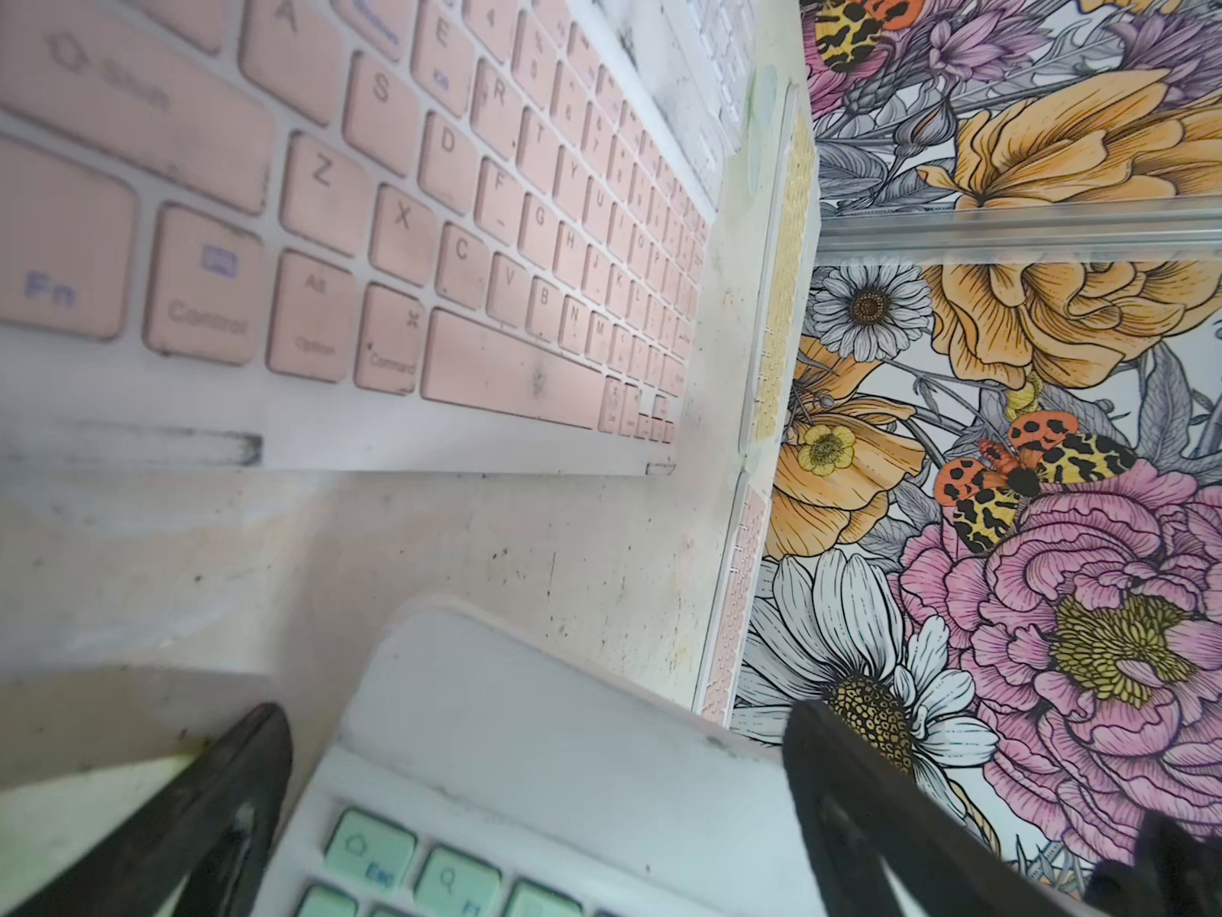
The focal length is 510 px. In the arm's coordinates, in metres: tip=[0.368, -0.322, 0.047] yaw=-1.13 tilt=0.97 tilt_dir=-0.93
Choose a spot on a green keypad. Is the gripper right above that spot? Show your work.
Green keypad: at (368, 851)
Where the gripper would land: (400, 648)
Offset right in the picture ≈ -0.025 m
Offset up in the picture ≈ -0.016 m
Picture right, in the arm's axes = (cos(yaw), sin(yaw)) = (cos(-1.13), sin(-1.13)) = (0.427, -0.904)
Picture up, in the arm's axes = (-sin(yaw), cos(yaw)) = (0.904, 0.427)
Move = offset right * picture right + offset up * picture up = -0.025 * (0.427, -0.904) + (-0.016) * (0.904, 0.427) = (-0.025, 0.016) m
Goal = tip + move = (0.368, -0.322) + (-0.025, 0.016) = (0.343, -0.306) m
Length of the move = sqrt((-0.025)^2 + 0.016^2) = 0.030 m
Lined up (within 0.02 m)? 0.030 >= 0.02, so no
